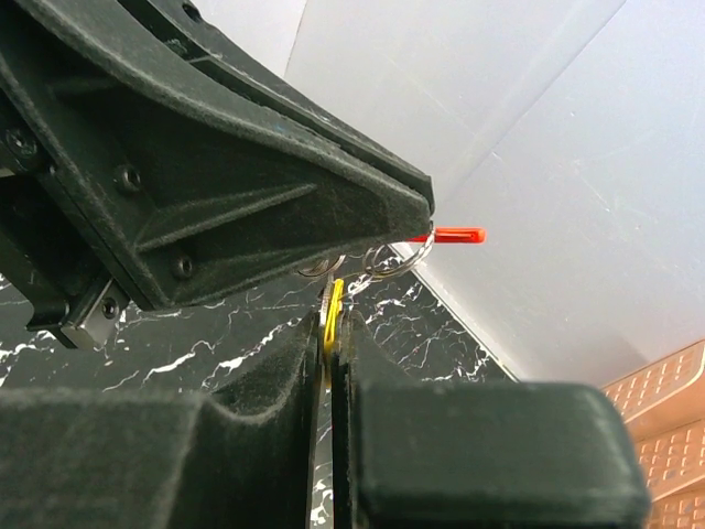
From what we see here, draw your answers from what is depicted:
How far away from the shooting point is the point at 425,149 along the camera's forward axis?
69.5 centimetres

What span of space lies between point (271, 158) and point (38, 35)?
5.2 cm

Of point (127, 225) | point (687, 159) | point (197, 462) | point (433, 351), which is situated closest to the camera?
point (197, 462)

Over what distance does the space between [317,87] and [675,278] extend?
2.075ft

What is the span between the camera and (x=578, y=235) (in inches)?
23.20

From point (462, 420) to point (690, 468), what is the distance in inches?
22.98

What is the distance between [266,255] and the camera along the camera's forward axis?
0.130 m

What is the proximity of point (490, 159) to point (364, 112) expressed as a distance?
0.240m

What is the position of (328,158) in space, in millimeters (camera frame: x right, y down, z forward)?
(-6, -28, 109)

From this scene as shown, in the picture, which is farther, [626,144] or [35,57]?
[626,144]

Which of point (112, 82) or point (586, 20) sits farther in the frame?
point (586, 20)

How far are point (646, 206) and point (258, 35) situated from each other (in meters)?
0.635

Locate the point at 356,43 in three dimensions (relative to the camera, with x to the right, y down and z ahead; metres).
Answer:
(0.005, -0.369, 0.706)

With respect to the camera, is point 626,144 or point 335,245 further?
point 626,144

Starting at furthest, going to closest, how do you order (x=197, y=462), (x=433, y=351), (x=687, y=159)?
(x=433, y=351) > (x=687, y=159) > (x=197, y=462)

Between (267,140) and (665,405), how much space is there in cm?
61.6

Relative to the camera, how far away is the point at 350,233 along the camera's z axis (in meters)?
0.126

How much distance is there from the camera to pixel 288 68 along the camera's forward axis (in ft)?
2.689

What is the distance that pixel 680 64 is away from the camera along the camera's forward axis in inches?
18.21

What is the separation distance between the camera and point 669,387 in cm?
44.8

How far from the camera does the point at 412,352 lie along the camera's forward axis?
650 mm

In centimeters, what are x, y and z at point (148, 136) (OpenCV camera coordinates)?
(-5.0, -3.2, 10.4)

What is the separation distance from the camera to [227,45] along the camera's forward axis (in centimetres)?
11.5
